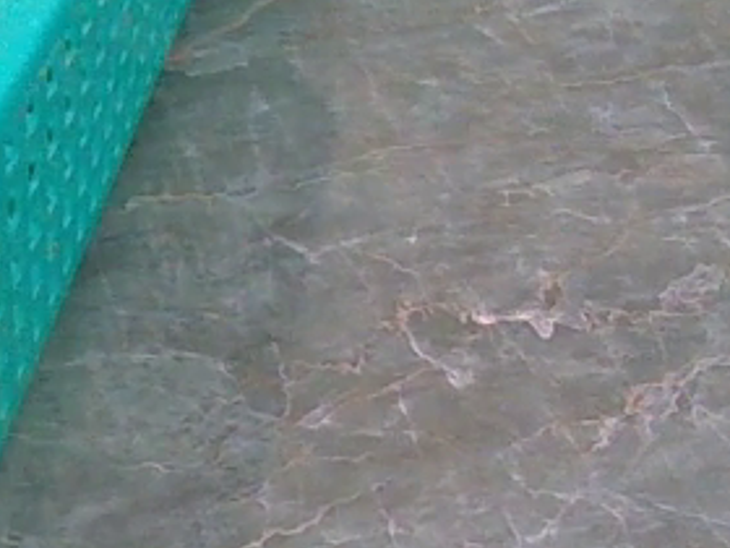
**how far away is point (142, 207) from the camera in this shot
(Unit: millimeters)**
268 millimeters.

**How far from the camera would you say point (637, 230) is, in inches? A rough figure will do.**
10 inches.

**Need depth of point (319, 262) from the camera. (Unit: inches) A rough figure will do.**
10 inches.

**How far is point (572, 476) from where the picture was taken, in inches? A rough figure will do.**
8 inches.

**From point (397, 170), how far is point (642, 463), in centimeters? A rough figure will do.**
11 centimeters.

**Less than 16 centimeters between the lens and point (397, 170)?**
No.

